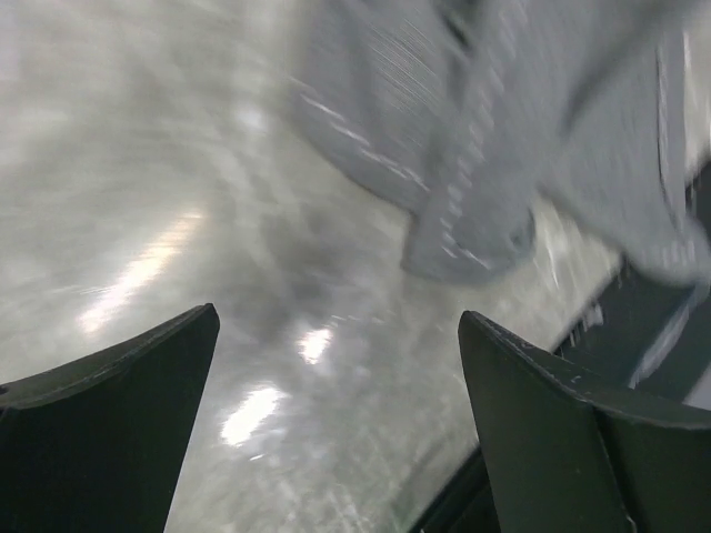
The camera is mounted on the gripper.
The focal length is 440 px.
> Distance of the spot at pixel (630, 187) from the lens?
13.1 inches.
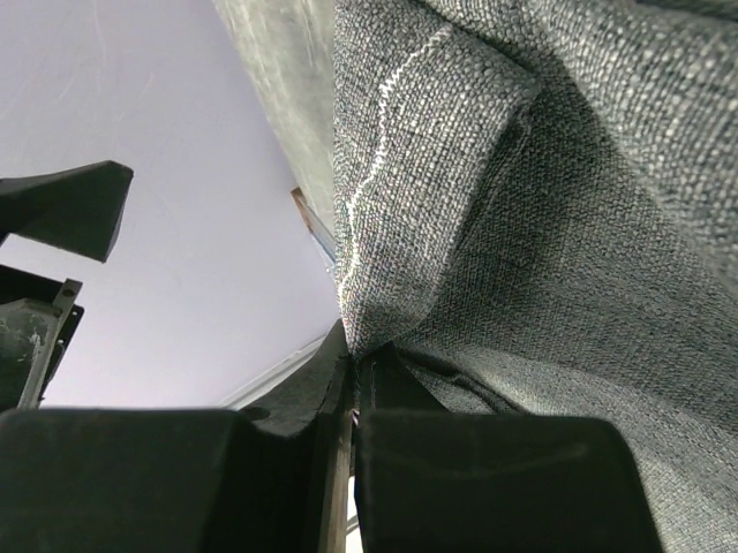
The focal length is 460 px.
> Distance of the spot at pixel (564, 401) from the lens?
5.2 inches.
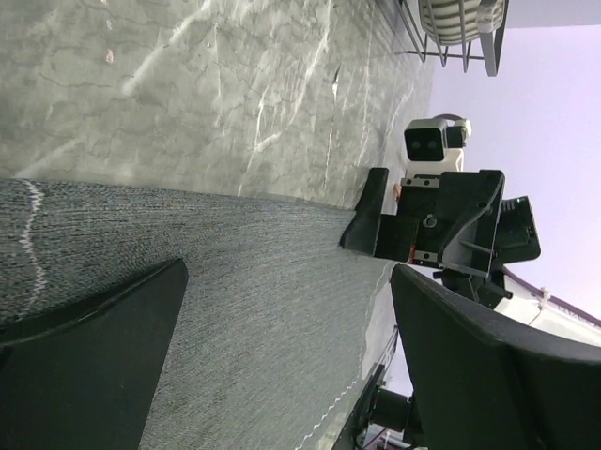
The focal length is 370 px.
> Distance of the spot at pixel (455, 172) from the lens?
14.8 inches.
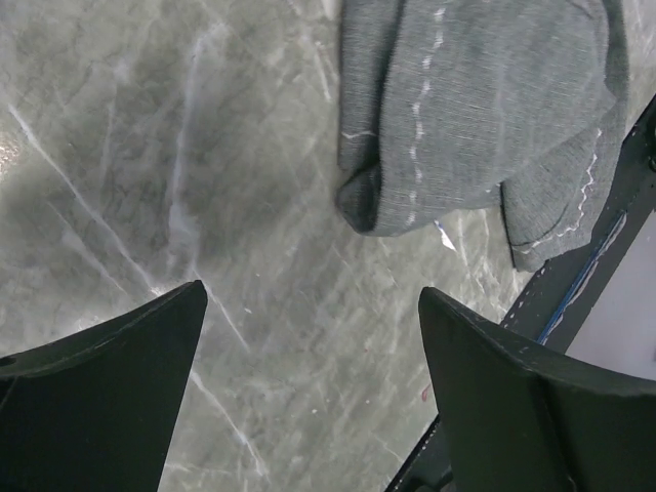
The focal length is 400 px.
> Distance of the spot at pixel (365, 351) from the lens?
10.6 inches.
